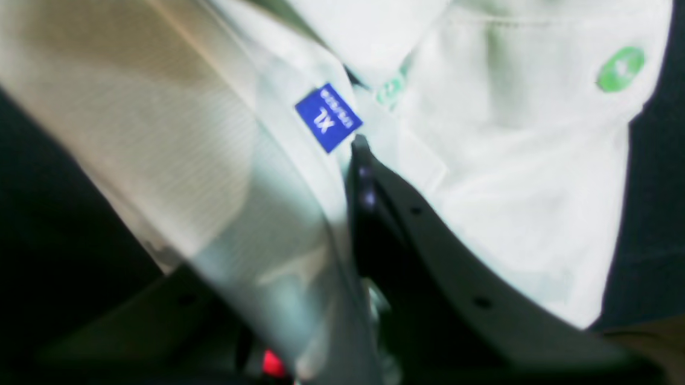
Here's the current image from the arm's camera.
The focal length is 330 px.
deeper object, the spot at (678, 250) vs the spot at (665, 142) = spot at (678, 250)
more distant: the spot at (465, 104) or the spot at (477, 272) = spot at (465, 104)
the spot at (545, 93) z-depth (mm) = 121
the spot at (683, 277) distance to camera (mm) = 193
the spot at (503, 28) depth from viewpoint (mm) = 114
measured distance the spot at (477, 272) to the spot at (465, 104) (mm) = 79
